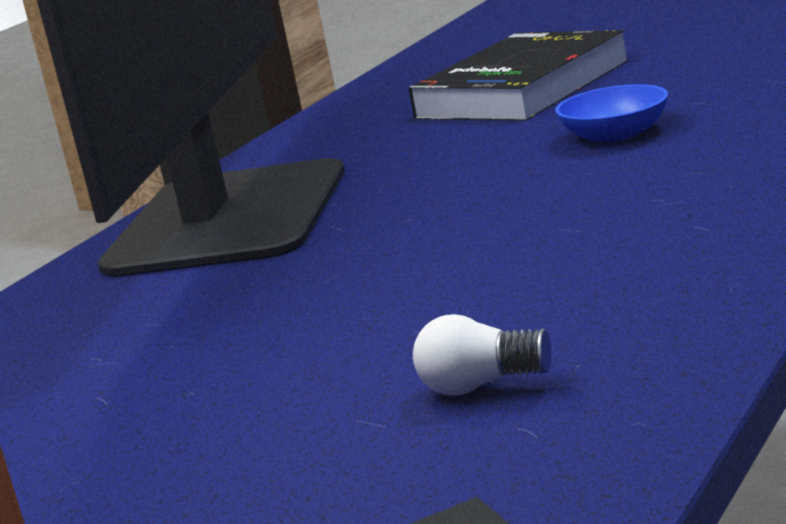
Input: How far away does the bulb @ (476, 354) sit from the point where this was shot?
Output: 0.88 meters
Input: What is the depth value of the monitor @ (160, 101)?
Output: 1.17 meters
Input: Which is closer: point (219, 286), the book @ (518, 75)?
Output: point (219, 286)
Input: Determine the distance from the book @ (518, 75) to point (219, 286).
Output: 0.43 meters
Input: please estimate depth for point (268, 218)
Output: 1.26 meters
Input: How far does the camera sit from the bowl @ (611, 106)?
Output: 1.36 meters
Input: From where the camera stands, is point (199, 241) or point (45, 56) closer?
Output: point (199, 241)
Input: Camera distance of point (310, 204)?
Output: 1.27 meters
